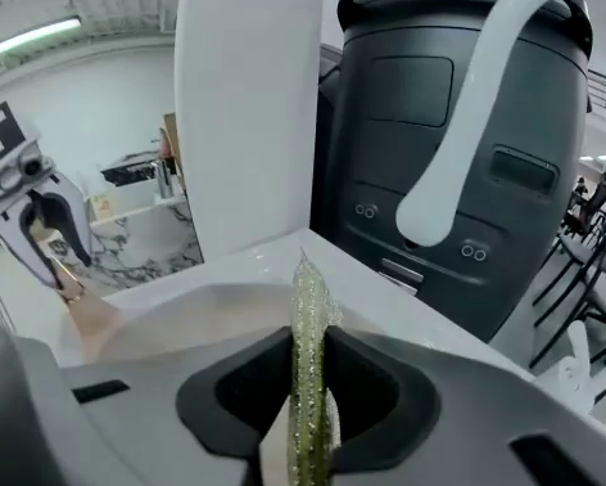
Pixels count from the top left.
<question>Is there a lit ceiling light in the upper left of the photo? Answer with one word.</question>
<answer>Yes</answer>
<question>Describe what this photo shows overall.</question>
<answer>A gripper's dark jaws hold a thin, glittery yellow-green item upright at the bottom of the view. Behind it are a white surface and a large dark grey unit, with a white, rounded-end shape hanging in front of it. Another gripper is at the left near a marble-patterned surface, and chairs stand at the right.</answer>
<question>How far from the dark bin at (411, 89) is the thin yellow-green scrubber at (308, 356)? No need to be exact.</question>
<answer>Approx. 0.40 metres.</answer>
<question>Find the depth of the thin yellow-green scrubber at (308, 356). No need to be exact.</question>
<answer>Approx. 0.09 metres.</answer>
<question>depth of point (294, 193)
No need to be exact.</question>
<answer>Approx. 0.41 metres.</answer>
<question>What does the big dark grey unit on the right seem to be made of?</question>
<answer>Hard plastic</answer>
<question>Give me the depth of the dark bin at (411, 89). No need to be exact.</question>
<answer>Approx. 0.25 metres.</answer>
